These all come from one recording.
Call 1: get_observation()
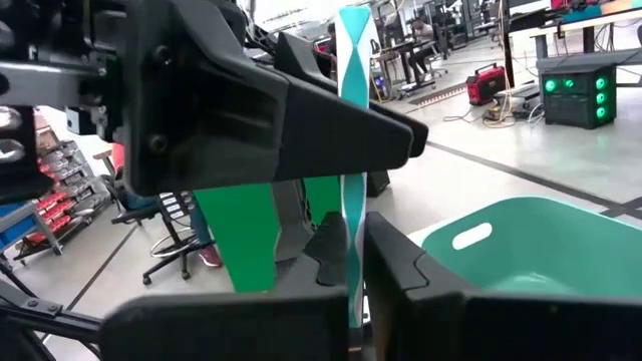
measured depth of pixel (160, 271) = 2.59 meters
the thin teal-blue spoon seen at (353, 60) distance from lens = 0.09 meters
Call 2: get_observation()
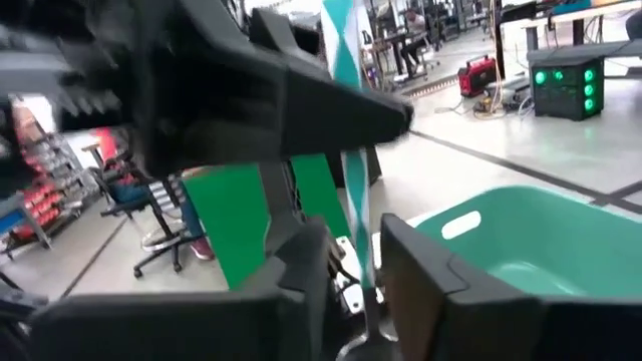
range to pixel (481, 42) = 4.75 meters
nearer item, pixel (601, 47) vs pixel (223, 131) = Pixel (223, 131)
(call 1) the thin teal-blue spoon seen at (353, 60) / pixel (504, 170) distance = 2.72 meters
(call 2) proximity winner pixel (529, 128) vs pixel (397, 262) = Pixel (397, 262)
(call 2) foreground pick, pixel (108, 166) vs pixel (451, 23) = Pixel (108, 166)
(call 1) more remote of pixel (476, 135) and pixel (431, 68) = Pixel (431, 68)
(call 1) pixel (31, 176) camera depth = 0.10 meters
